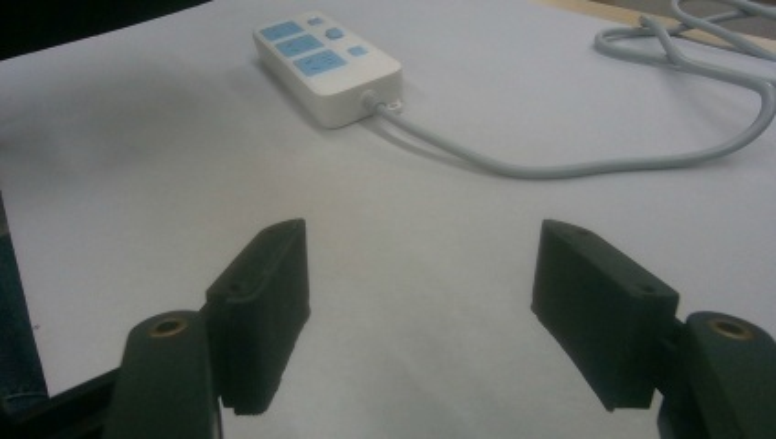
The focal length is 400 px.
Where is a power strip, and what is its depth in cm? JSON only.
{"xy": [324, 61], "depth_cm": 29.4}
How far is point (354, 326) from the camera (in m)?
0.184
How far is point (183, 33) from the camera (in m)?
0.424
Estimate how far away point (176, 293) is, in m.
0.203
